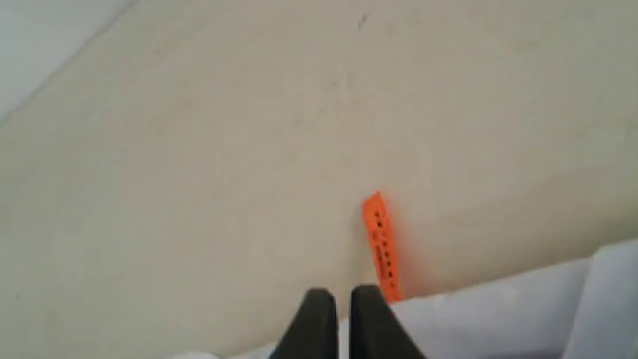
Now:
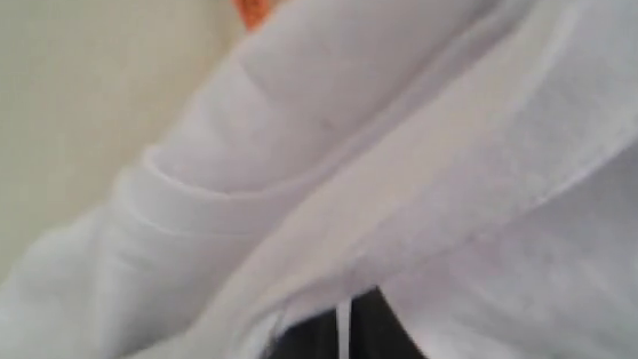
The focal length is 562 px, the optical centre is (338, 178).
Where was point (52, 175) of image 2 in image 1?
[209, 323]
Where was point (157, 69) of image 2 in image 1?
[309, 281]
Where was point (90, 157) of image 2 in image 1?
[244, 321]
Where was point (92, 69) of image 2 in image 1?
[257, 262]
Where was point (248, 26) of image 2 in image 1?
[383, 285]
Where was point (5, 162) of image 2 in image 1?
[171, 300]
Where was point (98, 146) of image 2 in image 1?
[252, 317]
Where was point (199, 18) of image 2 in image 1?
[347, 261]
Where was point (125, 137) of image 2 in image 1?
[275, 318]
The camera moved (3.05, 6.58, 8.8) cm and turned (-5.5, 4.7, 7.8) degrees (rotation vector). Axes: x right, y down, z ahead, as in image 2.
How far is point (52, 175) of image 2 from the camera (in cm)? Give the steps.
Same point in image 1: (209, 323)
Lens distortion: small
With the camera's turn undone = (209, 323) rotated by (5.5, -4.7, -7.8) degrees = (180, 288)
Parallax in x = 180 − 52 = 128 px
Pixels from centre = 180 − 338 = -158 px
Depth = (focal length × move right − pixels from centre × move ahead) / parallax = (562 × 3.05 − (-158) × 8.8) / 128 = (1714.1 − (-1390.4)) / 128 = 3104.5 / 128 = 24.3 cm
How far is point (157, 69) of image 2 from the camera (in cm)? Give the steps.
Same point in image 1: (309, 281)
Lens distortion: small
With the camera's turn undone = (309, 281) rotated by (5.5, -4.7, -7.8) degrees = (274, 233)
Parallax in y = 233 − 69 = 164 px
Pixels from centre = 233 − 178 = 55 px
Depth = (focal length × move down − pixels from centre × move ahead) / parallax = (562 × 6.58 − 55 × 8.8) / 164 = (3697.96 − 484) / 164 = 3213.96 / 164 = 19.6 cm
